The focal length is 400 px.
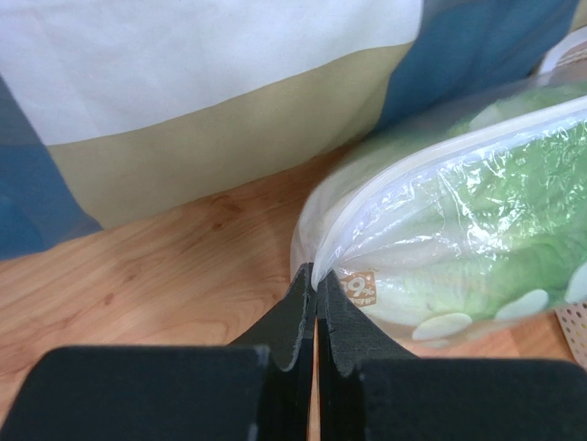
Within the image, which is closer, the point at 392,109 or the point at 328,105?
the point at 328,105

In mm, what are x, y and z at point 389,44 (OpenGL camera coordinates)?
(54, 98, -218)

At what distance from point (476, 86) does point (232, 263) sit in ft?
0.770

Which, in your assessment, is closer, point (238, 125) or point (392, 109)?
point (238, 125)

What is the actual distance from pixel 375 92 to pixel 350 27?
0.055m

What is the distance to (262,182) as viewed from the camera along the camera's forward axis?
33.8 cm

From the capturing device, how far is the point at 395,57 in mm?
228

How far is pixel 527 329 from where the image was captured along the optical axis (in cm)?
37.1

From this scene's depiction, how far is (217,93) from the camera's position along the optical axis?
19.0 cm

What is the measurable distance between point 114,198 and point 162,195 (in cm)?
2.8

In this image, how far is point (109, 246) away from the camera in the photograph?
1.014 feet

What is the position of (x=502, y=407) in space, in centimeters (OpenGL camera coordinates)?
(1.6, -1.4, -2.9)

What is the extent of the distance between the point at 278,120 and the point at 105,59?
0.304ft

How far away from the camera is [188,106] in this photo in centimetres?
18.8

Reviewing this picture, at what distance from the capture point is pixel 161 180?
226 mm

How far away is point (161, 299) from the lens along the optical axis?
1.023 feet

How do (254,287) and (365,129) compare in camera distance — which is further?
(254,287)
